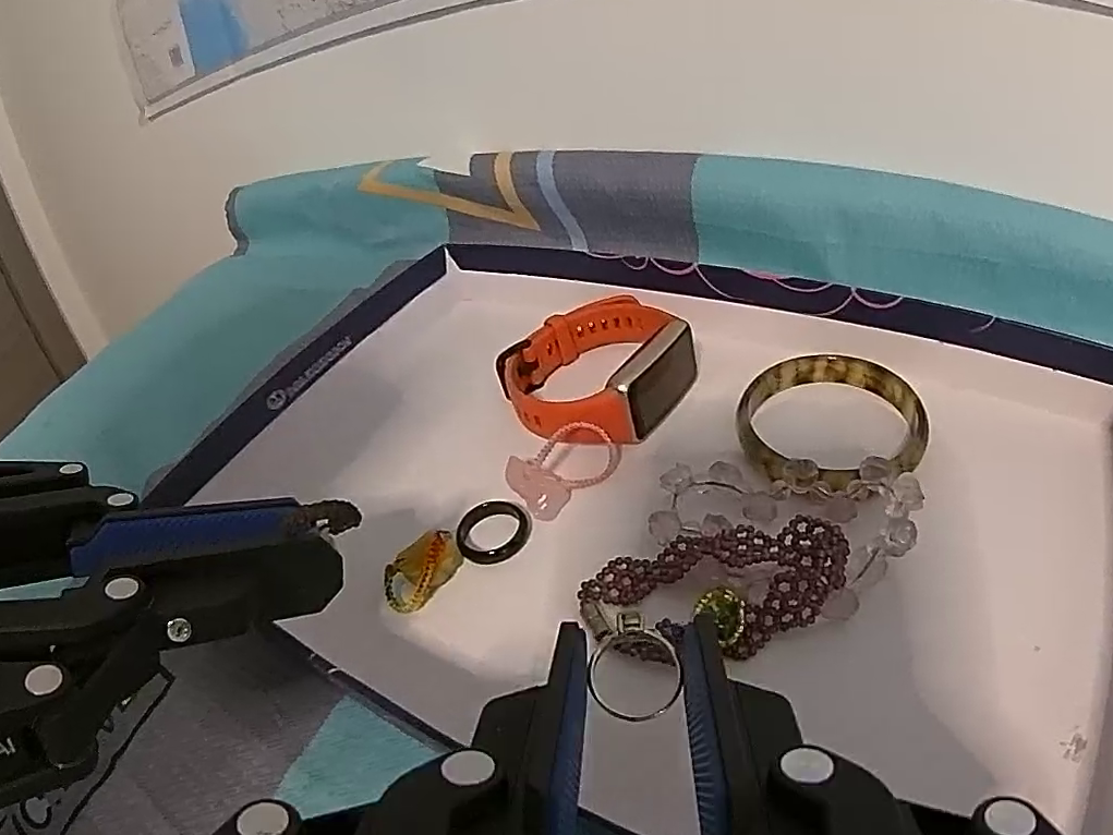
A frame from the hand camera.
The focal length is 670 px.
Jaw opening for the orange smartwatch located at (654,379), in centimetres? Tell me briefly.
Side to side, the width of the orange smartwatch located at (654,379) is about 6.3 centimetres.
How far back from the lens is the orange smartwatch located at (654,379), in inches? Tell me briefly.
Measured from the camera, the orange smartwatch located at (654,379) is 8.3 inches away.
